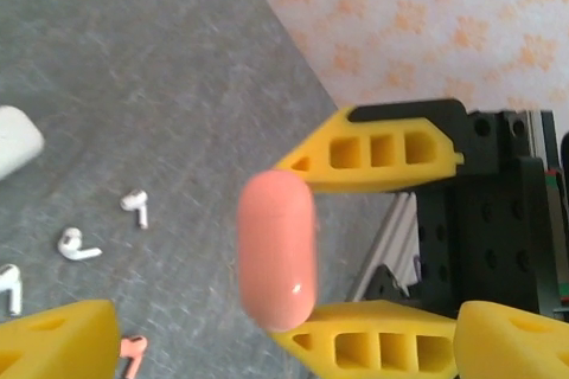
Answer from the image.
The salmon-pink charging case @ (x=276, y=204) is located 3.5 centimetres from the end effector's fingertips.
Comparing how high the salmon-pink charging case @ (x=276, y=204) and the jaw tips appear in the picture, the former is higher.
